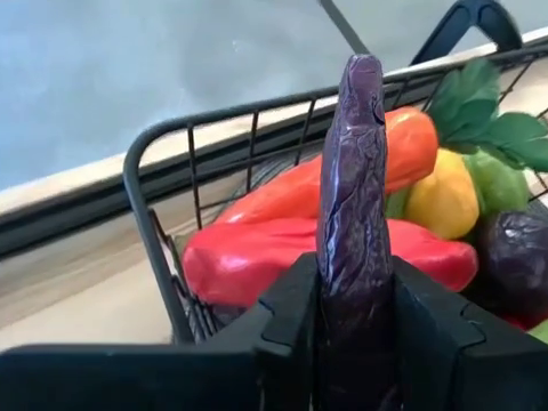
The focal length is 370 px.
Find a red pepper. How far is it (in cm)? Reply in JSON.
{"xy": [238, 256], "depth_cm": 15.0}
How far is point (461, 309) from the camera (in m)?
0.07
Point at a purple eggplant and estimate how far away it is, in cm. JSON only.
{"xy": [357, 387], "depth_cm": 9.0}
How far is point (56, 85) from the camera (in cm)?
111.8
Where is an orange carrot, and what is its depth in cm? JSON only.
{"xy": [287, 199], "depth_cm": 17.5}
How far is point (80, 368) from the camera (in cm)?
3.4
